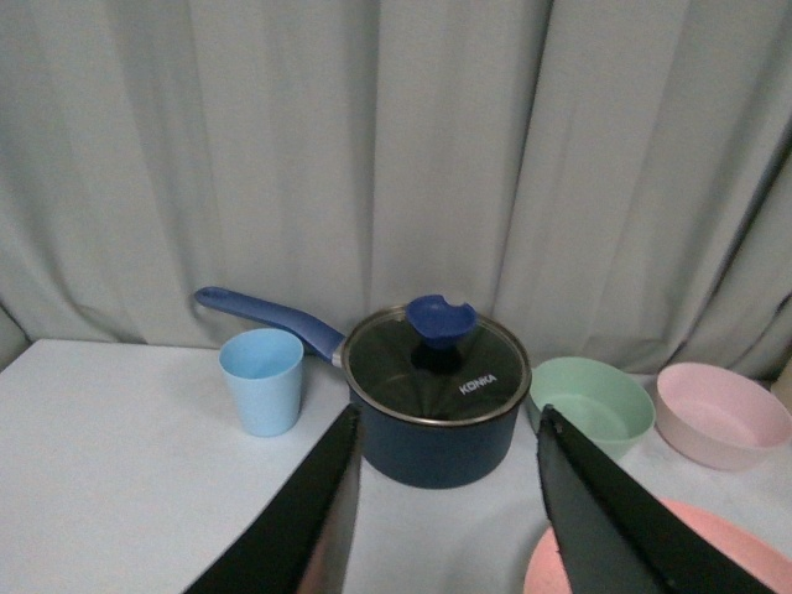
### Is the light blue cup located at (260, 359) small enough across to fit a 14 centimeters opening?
yes

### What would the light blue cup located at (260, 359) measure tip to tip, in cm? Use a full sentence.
End to end, the light blue cup located at (260, 359) spans about 10.4 centimeters.

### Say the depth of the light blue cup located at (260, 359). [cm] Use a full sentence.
The estimated depth of the light blue cup located at (260, 359) from the camera is 49.2 centimeters.

